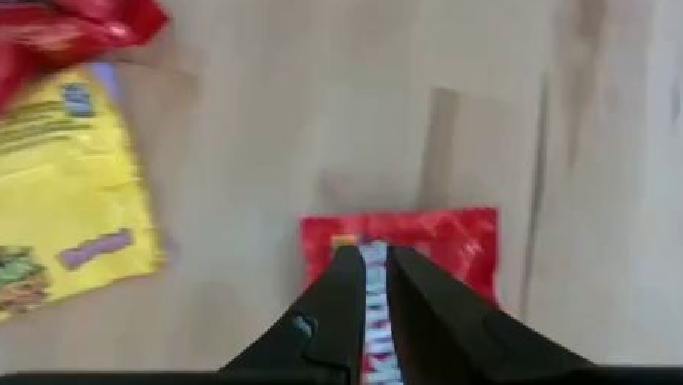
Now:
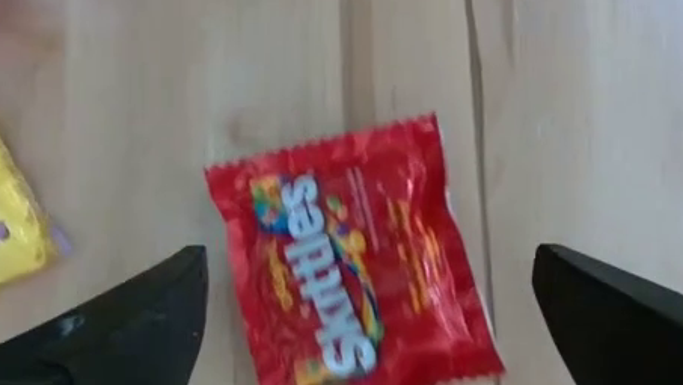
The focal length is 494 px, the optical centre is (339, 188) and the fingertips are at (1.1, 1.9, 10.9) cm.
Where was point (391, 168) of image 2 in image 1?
[453, 247]
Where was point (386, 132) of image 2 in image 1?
[455, 216]
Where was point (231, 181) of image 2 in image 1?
[319, 234]
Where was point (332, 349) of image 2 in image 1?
out of view
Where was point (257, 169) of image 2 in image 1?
[342, 228]
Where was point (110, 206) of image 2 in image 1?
[213, 232]
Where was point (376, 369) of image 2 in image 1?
out of view
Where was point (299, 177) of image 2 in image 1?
[375, 240]
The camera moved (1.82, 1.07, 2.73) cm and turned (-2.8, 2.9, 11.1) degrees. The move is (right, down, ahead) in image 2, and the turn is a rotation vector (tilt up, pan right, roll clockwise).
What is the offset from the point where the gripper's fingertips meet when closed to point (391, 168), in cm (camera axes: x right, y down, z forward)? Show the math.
Match in image 1: (453, 247)
Lens distortion: small
Without the rotation = (453, 247) rotated by (2.8, -2.9, -11.1) degrees = (433, 202)
Parallax in x = 433 − 391 = 42 px
Pixels from centre = 433 − 339 = 94 px
Depth = (focal length × move right − pixels from centre × move ahead) ÷ parallax = (494 × 1.82 − 94 × 2.73) ÷ 42 = (899.08 − 256.62) ÷ 42 = 642.46 ÷ 42 = 15.3 cm
Right of the camera = (x − centre x) × depth ÷ focal length = (391 − 339) × 15.3 ÷ 494 = 1.6 cm
Down from the camera = (y − centre y) × depth ÷ focal length = (168 − 188) × 15.3 ÷ 494 = -0.6 cm
Offset = (right, down, depth) − fingertips = (1.6, -0.6, 15.3) − (1.1, 1.9, 10.9) = (0.5, -2.5, 4.4) cm
Between the fingers? no
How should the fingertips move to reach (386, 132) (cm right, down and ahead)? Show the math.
Match in image 1: (455, 216)
Lens distortion: small
Without the rotation = (455, 216) rotated by (2.8, -2.9, -11.1) degrees = (430, 172)
Parallax in x = 430 − 386 = 44 px
Pixels from centre = 430 − 339 = 91 px
Depth = (focal length × move right − pixels from centre × move ahead) ÷ parallax = (494 × 1.82 − 91 × 2.73) ÷ 44 = (899.08 − 248.43) ÷ 44 = 650.65 ÷ 44 = 14.8 cm
Right of the camera = (x − centre x) × depth ÷ focal length = (386 − 339) × 14.8 ÷ 494 = 1.4 cm
Down from the camera = (y − centre y) × depth ÷ focal length = (132 − 188) × 14.8 ÷ 494 = -1.7 cm
Offset = (right, down, depth) − fingertips = (1.4, -1.7, 14.8) − (1.1, 1.9, 10.9) = (0.3, -3.6, 3.9) cm
Between the fingers? no
